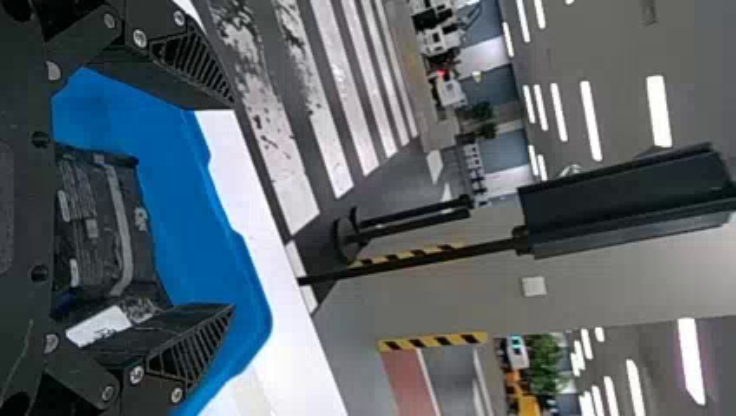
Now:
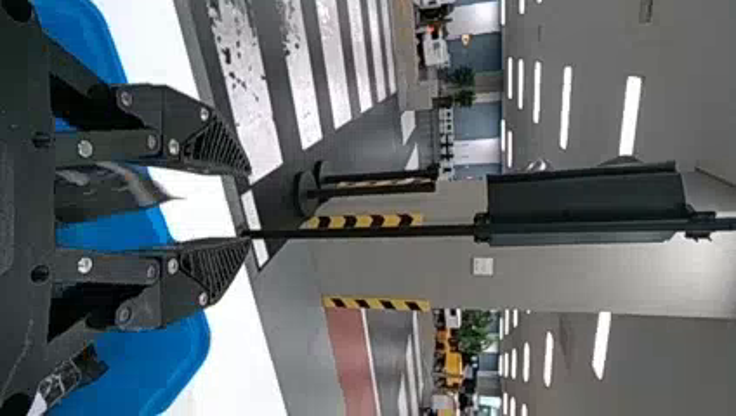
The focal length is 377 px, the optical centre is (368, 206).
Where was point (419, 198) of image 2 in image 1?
[455, 226]
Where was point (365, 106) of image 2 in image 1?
[390, 151]
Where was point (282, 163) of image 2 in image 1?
[319, 213]
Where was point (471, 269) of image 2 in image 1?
[521, 291]
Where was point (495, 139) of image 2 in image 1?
[526, 166]
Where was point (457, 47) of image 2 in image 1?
[470, 85]
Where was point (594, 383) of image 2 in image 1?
[696, 410]
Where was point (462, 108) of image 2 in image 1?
[486, 141]
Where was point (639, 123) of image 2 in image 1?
[671, 120]
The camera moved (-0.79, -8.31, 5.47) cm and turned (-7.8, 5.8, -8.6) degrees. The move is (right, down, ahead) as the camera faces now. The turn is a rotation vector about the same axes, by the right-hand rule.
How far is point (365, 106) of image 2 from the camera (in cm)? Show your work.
Same point in image 1: (390, 151)
Lens distortion: small
With the camera's turn undone = (390, 151) rotated by (7.8, -5.8, 8.6) degrees = (364, 99)
Parallax in y = 99 − 106 = -7 px, too small to triangulate
Depth by eye ≈ 421.3 cm
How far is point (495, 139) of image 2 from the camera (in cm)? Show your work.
Same point in image 1: (526, 166)
Lens distortion: small
With the camera's turn undone = (526, 166) rotated by (7.8, -5.8, 8.6) degrees = (493, 137)
Parallax in x = 493 − 495 = -2 px, too small to triangulate
Depth by eye ≈ 1296.6 cm
